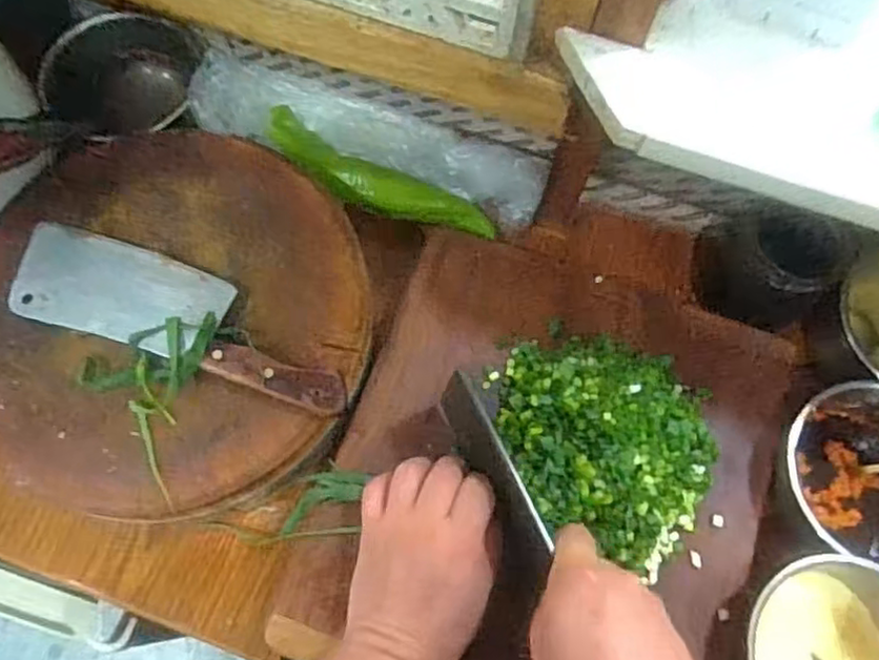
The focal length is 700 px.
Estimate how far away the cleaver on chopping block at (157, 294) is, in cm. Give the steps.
Endpoints: (16, 272), (342, 380)
Real span: about 25.2 cm
Span in the image = sqrt((342 - 16)^2 + (380 - 272)^2) = 343 px
Distance from the camera = focal length * real span / span in the image = 700 * 25.2 / 343 = 51.4 cm
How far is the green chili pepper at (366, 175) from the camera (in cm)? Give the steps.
Endpoints: (269, 119), (496, 237)
Real span: about 22.9 cm
Span in the image = sqrt((496 - 269)^2 + (237 - 119)^2) = 256 px
Distance from the camera = focal length * real span / span in the image = 700 * 22.9 / 256 = 62.6 cm
